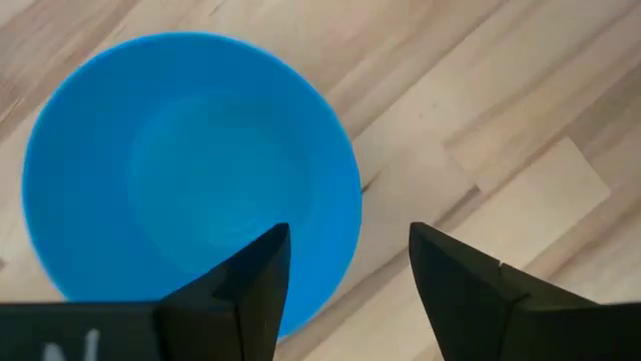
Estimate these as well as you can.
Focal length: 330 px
<question>Which is further off, the spot at [344, 121] or the spot at [297, 112]?</question>
<answer>spot at [344, 121]</answer>
<question>need distance the spot at [293, 173] to the spot at [221, 59]
(in centimetres)</question>
<answer>6.0</answer>
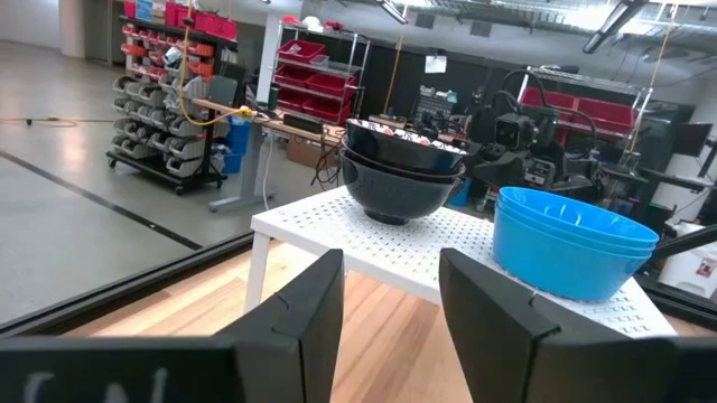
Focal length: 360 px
<question>Which is further off, the spot at [327, 113] or the spot at [399, 143]?</question>
<answer>spot at [327, 113]</answer>
<question>need distance the spot at [680, 40] to the spot at [327, 113]
(in centimetres)</question>
<answer>313.9</answer>
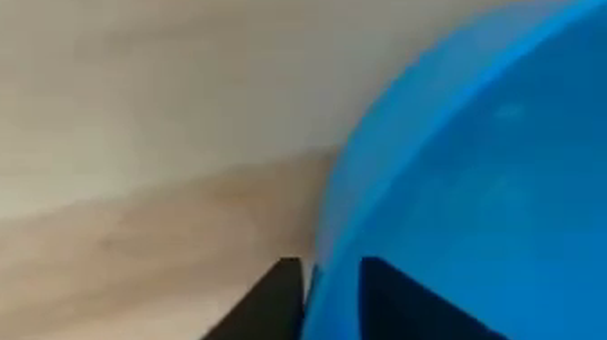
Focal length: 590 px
<question>need distance the spot at [152, 72] to the spot at [294, 15]
(in centimetres)</question>
<answer>2.7</answer>
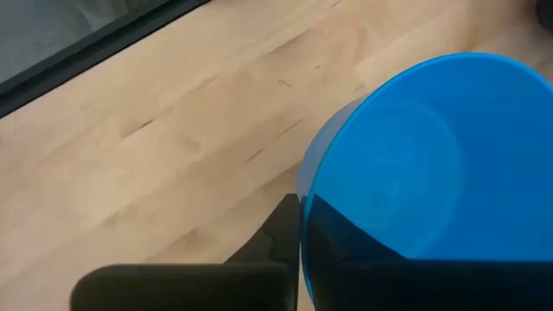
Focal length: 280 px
<question>need distance the spot at [168, 157] to the spot at [151, 119]
(in centimetres)</question>
<answer>3.3</answer>
